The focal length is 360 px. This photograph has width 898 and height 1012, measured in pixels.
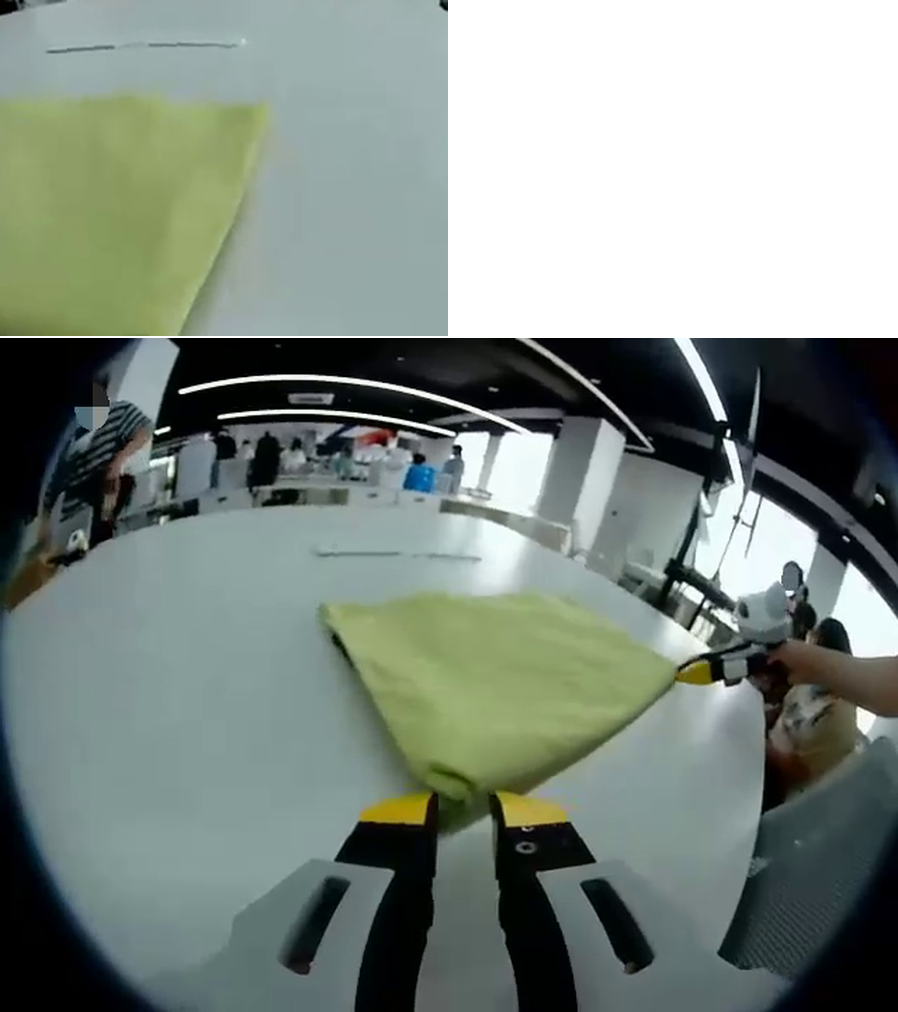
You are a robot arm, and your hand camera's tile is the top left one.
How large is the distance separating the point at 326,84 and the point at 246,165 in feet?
0.525

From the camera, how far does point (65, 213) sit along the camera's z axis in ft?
0.596

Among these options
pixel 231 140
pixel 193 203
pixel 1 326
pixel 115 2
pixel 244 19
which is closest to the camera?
pixel 1 326

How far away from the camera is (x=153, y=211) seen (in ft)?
0.601

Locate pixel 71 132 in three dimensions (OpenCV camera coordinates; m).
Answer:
(-0.110, -0.027, 0.249)

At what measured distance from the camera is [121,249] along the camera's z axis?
0.162 meters

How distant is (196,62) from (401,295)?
1.039ft

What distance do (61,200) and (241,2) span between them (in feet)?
2.007

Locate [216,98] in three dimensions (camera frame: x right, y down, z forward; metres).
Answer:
(-0.004, -0.059, 0.310)

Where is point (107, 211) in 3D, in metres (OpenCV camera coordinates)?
(-0.061, 0.023, 0.183)

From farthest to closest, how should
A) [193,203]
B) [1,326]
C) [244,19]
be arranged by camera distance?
[244,19] → [193,203] → [1,326]

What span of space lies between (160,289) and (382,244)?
4.29 inches

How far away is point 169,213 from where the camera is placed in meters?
0.182

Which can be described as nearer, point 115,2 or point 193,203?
point 193,203

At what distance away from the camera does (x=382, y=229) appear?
6.91 inches

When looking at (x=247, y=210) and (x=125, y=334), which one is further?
(x=247, y=210)

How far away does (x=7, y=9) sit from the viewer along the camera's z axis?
1.289 m

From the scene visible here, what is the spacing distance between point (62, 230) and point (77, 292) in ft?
0.141

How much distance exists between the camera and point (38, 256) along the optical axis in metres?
0.156

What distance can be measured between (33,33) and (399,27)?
2.308 feet

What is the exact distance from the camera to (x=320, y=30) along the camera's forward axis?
19.37 inches

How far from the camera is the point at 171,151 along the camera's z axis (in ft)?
0.739
